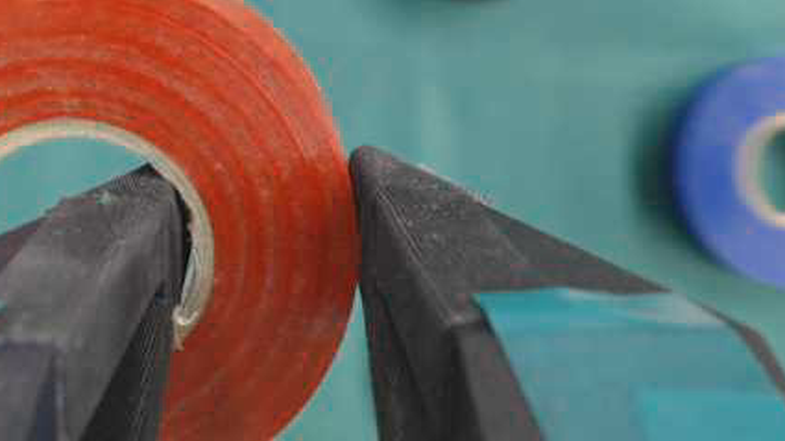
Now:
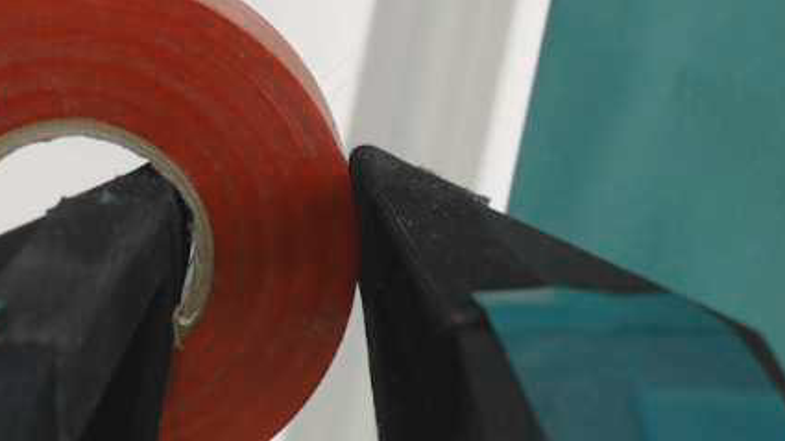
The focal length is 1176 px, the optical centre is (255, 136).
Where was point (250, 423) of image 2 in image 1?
moved
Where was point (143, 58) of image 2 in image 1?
moved
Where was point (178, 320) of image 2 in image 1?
moved
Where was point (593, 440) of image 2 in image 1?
on the gripper
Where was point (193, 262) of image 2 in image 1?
moved
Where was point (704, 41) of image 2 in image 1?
hidden
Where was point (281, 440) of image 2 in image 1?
out of view
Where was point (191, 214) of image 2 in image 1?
moved
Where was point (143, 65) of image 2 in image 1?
moved
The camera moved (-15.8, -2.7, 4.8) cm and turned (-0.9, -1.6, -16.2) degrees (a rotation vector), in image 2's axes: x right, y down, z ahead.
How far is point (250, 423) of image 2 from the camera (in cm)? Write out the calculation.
In image 1: it moved, so can't triangulate
Depth ≈ 15.3 cm
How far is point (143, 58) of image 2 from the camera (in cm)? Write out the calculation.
In image 1: it moved, so can't triangulate
Depth ≈ 14.0 cm
